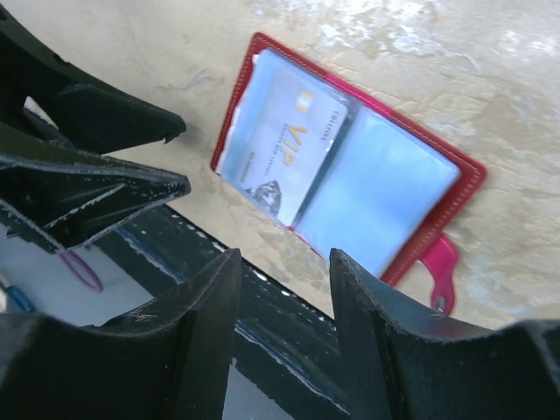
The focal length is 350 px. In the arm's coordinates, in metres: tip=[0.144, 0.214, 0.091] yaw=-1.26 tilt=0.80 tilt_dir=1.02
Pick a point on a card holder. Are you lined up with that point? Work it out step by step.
Card holder: pixel (343, 170)
Where the gripper would land if lowered vertically: (348, 218)
Gap right in the image ~ -0.004 m
Gap up in the image ~ 0.027 m
Image right, in the arm's axes = (cos(yaw), sin(yaw)) = (cos(-1.26), sin(-1.26)) = (0.306, -0.952)
Image up, in the arm's axes = (-sin(yaw), cos(yaw)) = (0.952, 0.306)
Move = gap right * image right + gap up * image up = -0.004 * (0.306, -0.952) + 0.027 * (0.952, 0.306) = (0.024, 0.012) m
New position = tip + move = (0.144, 0.214) + (0.024, 0.012) = (0.168, 0.226) m
Distance to move = sqrt(0.024**2 + 0.012**2) = 0.027 m
Lined up (within 0.02 m)? 0.027 >= 0.02, so no
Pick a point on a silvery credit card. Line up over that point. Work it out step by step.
Silvery credit card: pixel (300, 122)
Where the gripper would land if lowered vertically: (348, 218)
Gap right in the image ~ -0.032 m
Gap up in the image ~ 0.053 m
Image right, in the arm's axes = (cos(yaw), sin(yaw)) = (cos(-1.26), sin(-1.26)) = (0.306, -0.952)
Image up, in the arm's axes = (-sin(yaw), cos(yaw)) = (0.952, 0.306)
Move = gap right * image right + gap up * image up = -0.032 * (0.306, -0.952) + 0.053 * (0.952, 0.306) = (0.041, 0.047) m
New position = tip + move = (0.144, 0.214) + (0.041, 0.047) = (0.185, 0.261) m
Distance to move = sqrt(0.041**2 + 0.047**2) = 0.062 m
Already lined up (within 0.02 m)? 0.062 >= 0.02, so no
